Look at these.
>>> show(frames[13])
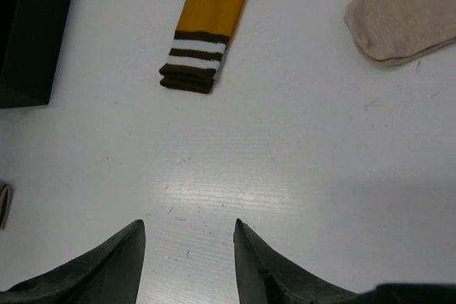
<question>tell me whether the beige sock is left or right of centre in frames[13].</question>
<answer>Right.</answer>
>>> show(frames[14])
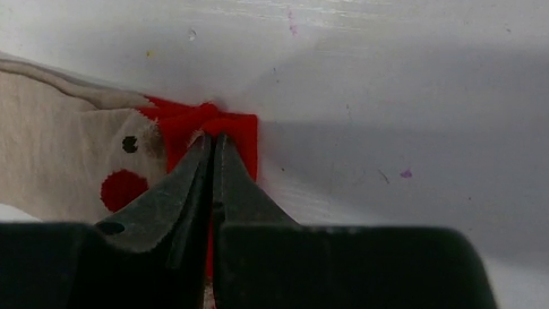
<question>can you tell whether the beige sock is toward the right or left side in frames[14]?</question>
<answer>Left.</answer>
